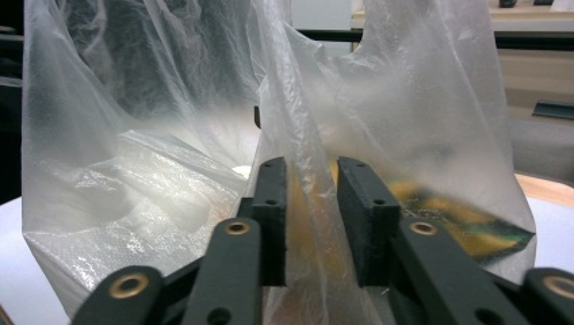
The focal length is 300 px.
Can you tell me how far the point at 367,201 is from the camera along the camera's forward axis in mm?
80

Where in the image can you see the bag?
(168, 168)

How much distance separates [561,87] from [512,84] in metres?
0.151

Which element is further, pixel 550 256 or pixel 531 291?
pixel 550 256

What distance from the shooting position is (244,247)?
63 millimetres

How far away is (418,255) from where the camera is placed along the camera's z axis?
6.2cm

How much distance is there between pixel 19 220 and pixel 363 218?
60.3 centimetres

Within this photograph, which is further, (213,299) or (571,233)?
(571,233)

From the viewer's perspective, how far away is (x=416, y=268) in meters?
0.061

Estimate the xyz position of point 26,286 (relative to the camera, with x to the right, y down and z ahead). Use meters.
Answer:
(-0.318, 0.152, 0.357)

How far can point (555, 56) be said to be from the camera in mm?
1091

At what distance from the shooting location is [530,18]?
1.041 metres

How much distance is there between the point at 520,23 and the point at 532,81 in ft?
0.839

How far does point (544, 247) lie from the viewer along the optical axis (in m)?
0.348

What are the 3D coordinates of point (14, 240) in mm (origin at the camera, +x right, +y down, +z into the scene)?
(-401, 115, 431)

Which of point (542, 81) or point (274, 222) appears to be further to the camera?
point (542, 81)

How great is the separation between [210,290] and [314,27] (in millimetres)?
1650

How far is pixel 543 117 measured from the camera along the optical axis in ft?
3.968
